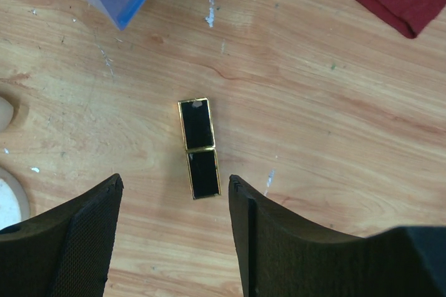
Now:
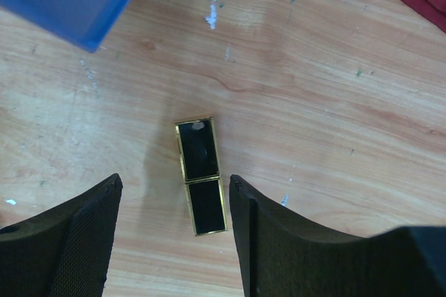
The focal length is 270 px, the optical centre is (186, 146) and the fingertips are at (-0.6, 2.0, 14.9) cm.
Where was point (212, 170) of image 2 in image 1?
[208, 142]
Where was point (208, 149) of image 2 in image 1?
[204, 124]
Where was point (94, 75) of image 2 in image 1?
[111, 62]
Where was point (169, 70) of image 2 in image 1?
[174, 60]
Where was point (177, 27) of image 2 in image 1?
[182, 24]
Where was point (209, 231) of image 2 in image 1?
[205, 195]
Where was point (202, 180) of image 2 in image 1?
[200, 150]
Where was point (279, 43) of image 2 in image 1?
[266, 40]
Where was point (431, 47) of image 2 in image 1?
[392, 47]
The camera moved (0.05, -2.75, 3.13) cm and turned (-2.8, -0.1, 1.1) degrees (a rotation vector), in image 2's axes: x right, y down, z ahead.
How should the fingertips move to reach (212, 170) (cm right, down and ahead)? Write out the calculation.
Same point in image 1: (208, 142)
Lens distortion: small
With the camera's turn undone = (208, 142) rotated by (2.8, 0.1, -1.1) degrees = (208, 128)
Parallax in y = 128 − 170 = -42 px
Pixels from centre = 128 − 146 = -18 px
Depth = (focal length × move down − pixels from centre × move ahead) ÷ parallax = (270 × (-2.75) − (-18) × 3.13) ÷ (-42) = (-742.5 − (-56.34)) ÷ (-42) = -686.16 ÷ (-42) = 16.3 cm
Right of the camera = (x − centre x) × depth ÷ focal length = (212 − 186) × 16.3 ÷ 270 = 1.6 cm
Down from the camera = (y − centre y) × depth ÷ focal length = (170 − 146) × 16.3 ÷ 270 = 1.4 cm
Offset = (right, down, depth) − fingertips = (1.6, 1.4, 16.3) − (-0.6, 2.0, 14.9) = (2.2, -0.6, 1.4) cm
Between the fingers? maybe
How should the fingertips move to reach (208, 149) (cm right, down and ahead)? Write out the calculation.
Same point in image 1: (204, 124)
Lens distortion: small
With the camera's turn undone = (204, 124) rotated by (2.8, 0.1, -1.1) degrees = (204, 110)
Parallax in y = 110 − 149 = -39 px
Pixels from centre = 110 − 146 = -36 px
Depth = (focal length × move down − pixels from centre × move ahead) ÷ parallax = (270 × (-2.75) − (-36) × 3.13) ÷ (-39) = (-742.5 − (-112.68)) ÷ (-39) = -629.82 ÷ (-39) = 16.1 cm
Right of the camera = (x − centre x) × depth ÷ focal length = (208 − 186) × 16.1 ÷ 270 = 1.3 cm
Down from the camera = (y − centre y) × depth ÷ focal length = (149 − 146) × 16.1 ÷ 270 = 0.2 cm
Offset = (right, down, depth) − fingertips = (1.3, 0.2, 16.1) − (-0.6, 2.0, 14.9) = (1.9, -1.8, 1.2) cm
Between the fingers? no
